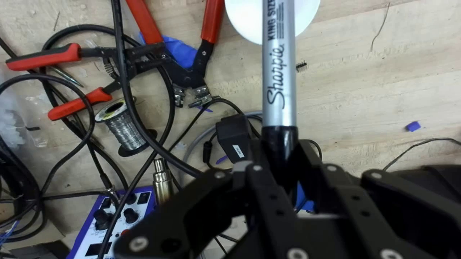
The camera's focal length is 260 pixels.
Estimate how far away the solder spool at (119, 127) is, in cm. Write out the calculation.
Real span ≈ 6.7 cm
Endpoints: (107, 105), (134, 154)
Apparent span = √((134 - 107)² + (154 - 105)²) = 56 px
Depth = focal length · real span / apparent span = 260 · 6.7 / 56 = 31.1 cm
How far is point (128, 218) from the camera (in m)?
0.365
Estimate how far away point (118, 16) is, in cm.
26.6
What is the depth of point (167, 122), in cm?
35.6
